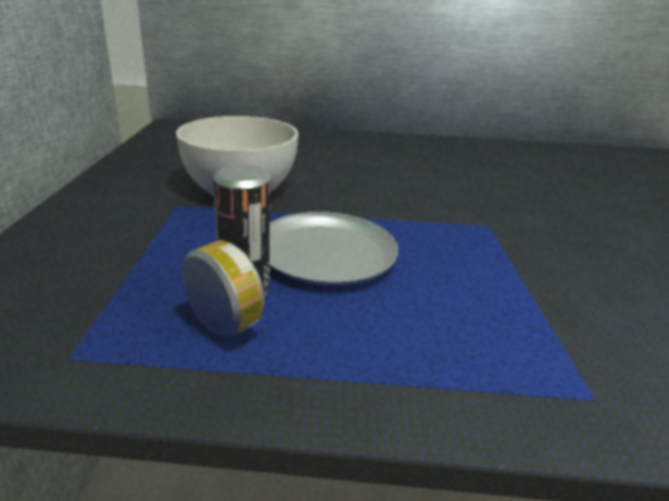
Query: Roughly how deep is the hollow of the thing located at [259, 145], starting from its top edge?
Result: Roughly 9.1 cm.
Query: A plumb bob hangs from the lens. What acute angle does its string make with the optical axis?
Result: Roughly 60°.
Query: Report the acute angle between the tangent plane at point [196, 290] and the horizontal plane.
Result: Roughly 90°.
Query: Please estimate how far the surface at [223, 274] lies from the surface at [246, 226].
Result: Roughly 6.3 cm.
